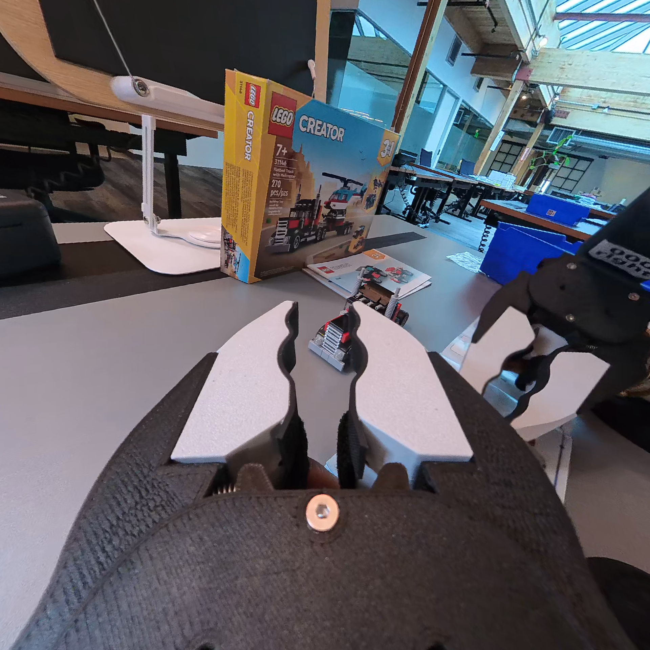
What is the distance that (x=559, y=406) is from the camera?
17.6cm

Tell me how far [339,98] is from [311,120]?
5.86 m

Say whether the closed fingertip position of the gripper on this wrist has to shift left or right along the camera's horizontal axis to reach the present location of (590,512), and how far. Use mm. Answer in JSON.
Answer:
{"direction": "right", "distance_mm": 183}

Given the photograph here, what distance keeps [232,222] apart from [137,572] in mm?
306

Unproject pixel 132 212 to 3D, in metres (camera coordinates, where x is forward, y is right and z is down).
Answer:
(2.226, -1.571, -0.922)

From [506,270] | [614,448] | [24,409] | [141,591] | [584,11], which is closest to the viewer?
[141,591]

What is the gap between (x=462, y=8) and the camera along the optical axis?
4.80m

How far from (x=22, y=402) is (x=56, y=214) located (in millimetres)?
1961

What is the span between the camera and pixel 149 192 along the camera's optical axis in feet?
1.07

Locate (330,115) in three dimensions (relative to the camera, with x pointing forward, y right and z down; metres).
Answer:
(0.287, 0.006, -0.220)

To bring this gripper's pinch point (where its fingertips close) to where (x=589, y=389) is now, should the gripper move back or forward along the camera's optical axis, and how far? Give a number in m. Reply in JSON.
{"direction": "forward", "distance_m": 0.032}

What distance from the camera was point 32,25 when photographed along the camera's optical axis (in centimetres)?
19.1

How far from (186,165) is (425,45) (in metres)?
3.64

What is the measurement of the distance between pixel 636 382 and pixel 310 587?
9.30 inches

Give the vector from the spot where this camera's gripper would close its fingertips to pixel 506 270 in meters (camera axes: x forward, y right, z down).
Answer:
(0.402, 0.364, -0.100)

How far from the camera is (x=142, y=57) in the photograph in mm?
234

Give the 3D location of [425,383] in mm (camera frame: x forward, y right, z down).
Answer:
(81, 30, 17)

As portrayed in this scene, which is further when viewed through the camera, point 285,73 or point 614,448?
point 285,73

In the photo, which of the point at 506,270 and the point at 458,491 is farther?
the point at 506,270

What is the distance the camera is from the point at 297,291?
0.34m

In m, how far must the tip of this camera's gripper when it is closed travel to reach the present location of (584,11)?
8.31

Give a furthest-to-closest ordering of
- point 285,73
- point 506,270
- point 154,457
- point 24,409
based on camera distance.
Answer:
point 506,270 > point 285,73 > point 24,409 > point 154,457

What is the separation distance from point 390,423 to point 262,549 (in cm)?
3.9

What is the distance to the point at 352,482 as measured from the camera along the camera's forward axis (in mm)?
161

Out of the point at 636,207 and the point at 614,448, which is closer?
the point at 636,207

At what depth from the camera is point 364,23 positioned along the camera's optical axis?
4.35 meters

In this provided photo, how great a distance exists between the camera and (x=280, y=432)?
0.07 metres
